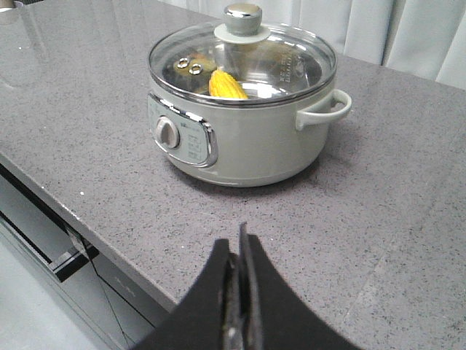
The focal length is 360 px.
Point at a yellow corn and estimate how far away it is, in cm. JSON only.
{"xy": [227, 85], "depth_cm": 49.5}
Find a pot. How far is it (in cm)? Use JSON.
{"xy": [240, 139], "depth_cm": 39.5}
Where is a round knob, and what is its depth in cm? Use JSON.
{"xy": [242, 17], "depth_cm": 41.2}
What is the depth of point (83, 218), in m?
0.437
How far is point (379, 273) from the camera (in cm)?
37.8
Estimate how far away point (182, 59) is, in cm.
50.5
